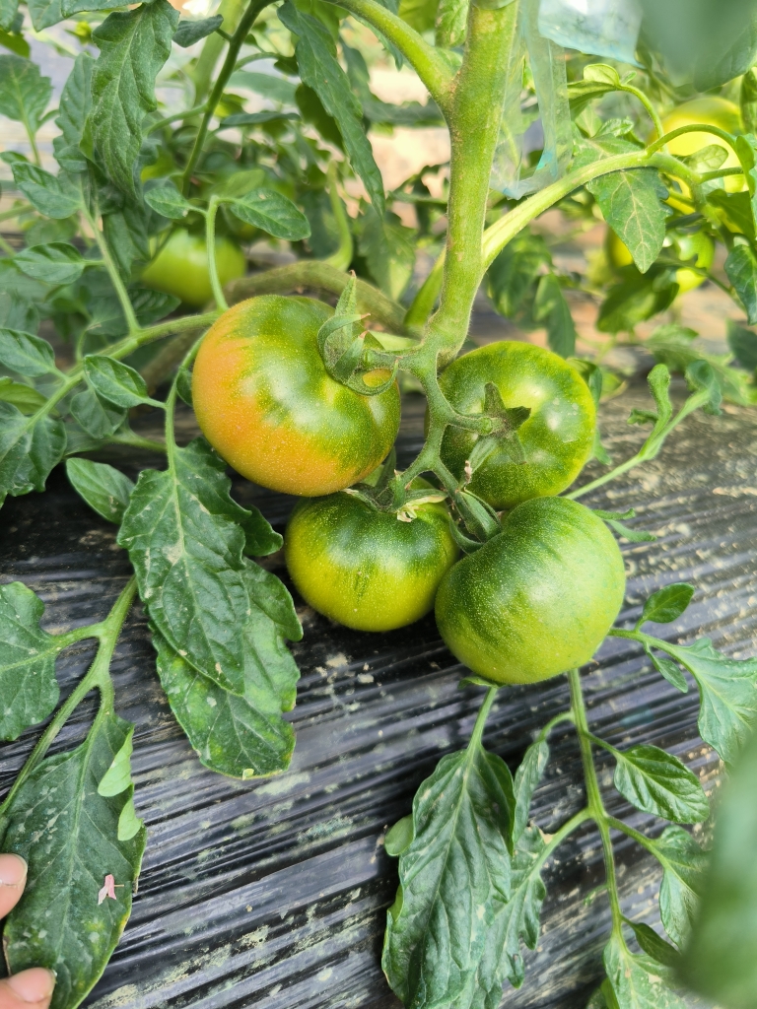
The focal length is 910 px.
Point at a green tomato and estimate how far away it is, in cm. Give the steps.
Location: (533, 594)
Edges: (460, 661), (605, 526)
Apparent span = √((605 − 460)² + (661 − 526)²) = 198 px
Real span ≈ 6.7 cm
Depth = focal length × real span ÷ apparent span = 910 × 6.7 ÷ 198 = 30.8 cm
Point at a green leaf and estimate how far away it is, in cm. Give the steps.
Location: (193, 561)
Edges: (172, 450), (221, 686)
Apparent span = √((221 − 172)² + (686 − 450)²) = 241 px
Real span ≈ 8.1 cm
Depth = focal length × real span ÷ apparent span = 910 × 8.1 ÷ 241 = 30.6 cm
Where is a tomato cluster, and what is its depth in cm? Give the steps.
Location: (417, 540)
Edges: (202, 346), (614, 619)
Apparent span = √((614 − 202)² + (619 − 346)²) = 494 px
Real span ≈ 16.9 cm
Depth = focal length × real span ÷ apparent span = 910 × 16.9 ÷ 494 = 31.1 cm
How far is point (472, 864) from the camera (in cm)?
31.5
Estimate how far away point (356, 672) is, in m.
0.35
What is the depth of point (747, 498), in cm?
48.3
